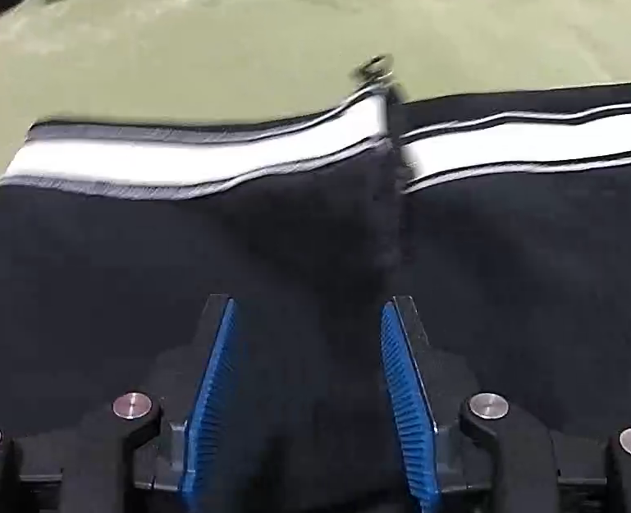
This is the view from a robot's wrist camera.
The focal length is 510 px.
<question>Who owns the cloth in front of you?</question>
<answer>I can't tell from the photo who owns the cloth.</answer>
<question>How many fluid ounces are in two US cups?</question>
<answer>Two US cups hold 16 US fluid ounces.</answer>
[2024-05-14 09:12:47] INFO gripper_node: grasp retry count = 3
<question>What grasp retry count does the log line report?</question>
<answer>The log line reports a grasp retry count of 3.</answer>
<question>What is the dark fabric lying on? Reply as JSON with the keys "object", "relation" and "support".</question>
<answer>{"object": "dark fabric", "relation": "on", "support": "pale green surface"}</answer>
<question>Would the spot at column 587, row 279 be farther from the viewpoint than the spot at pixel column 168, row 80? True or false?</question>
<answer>false</answer>
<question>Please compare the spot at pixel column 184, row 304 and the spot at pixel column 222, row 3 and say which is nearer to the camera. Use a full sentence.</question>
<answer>Checking the spot at pixel column 184, row 304 against the spot at pixel column 222, row 3, the one with less depth is the spot at pixel column 184, row 304.</answer>
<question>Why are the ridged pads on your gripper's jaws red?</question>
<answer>They aren't red; they're blue.</answer>
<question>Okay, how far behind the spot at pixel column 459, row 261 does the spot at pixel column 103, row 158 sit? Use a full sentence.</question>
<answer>The extra depth of the spot at pixel column 103, row 158 over the spot at pixel column 459, row 261 is 6.5 centimeters.</answer>
